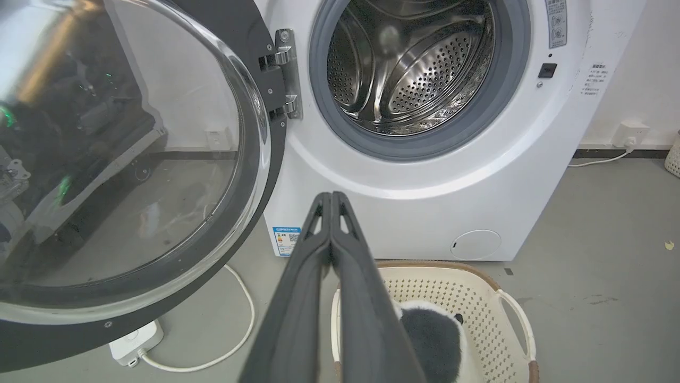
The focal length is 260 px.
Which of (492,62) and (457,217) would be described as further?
(457,217)

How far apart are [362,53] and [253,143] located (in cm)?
55.9

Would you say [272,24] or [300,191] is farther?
[300,191]

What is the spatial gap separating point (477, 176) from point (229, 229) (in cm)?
44.6

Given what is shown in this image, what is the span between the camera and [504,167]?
0.475 meters

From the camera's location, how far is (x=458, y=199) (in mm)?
526

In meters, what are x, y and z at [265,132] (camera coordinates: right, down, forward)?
(-0.077, -0.056, 0.281)

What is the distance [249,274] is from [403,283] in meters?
0.391

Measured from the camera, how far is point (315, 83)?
16.88 inches

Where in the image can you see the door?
[122, 159]

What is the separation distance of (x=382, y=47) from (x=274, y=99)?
18.88 inches

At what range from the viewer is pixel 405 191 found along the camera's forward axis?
1.765ft

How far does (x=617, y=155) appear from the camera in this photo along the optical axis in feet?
3.261

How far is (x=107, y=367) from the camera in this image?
1.666 feet

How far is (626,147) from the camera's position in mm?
958

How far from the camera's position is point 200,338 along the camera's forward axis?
55.3 centimetres

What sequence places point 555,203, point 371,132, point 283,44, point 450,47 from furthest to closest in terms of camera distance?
point 555,203 > point 450,47 > point 371,132 > point 283,44

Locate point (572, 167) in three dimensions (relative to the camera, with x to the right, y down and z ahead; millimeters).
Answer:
(915, -69, 977)
